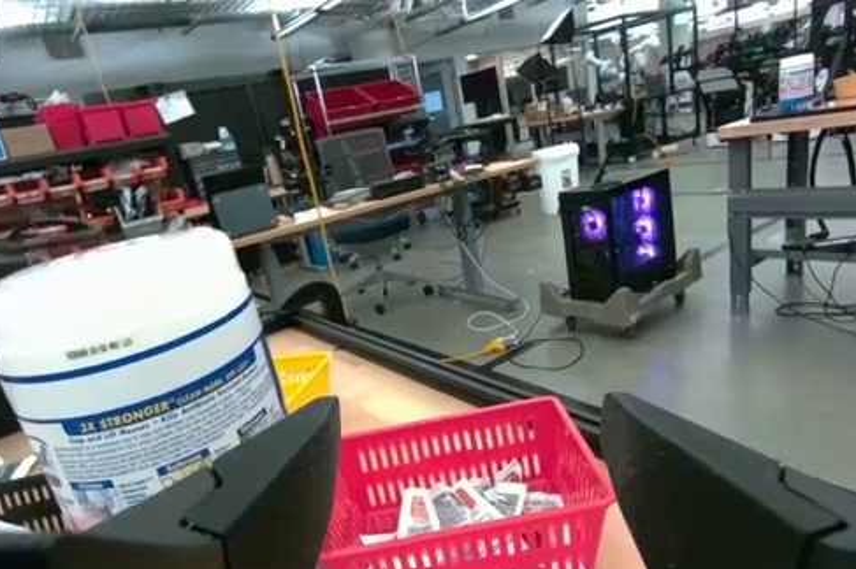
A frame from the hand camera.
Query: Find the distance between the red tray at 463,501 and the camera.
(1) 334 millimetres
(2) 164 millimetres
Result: (1)
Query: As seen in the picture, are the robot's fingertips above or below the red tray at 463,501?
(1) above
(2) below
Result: (1)
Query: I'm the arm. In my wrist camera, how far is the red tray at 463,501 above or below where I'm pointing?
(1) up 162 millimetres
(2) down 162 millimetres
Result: (2)
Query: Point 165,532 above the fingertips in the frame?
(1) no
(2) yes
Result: (1)
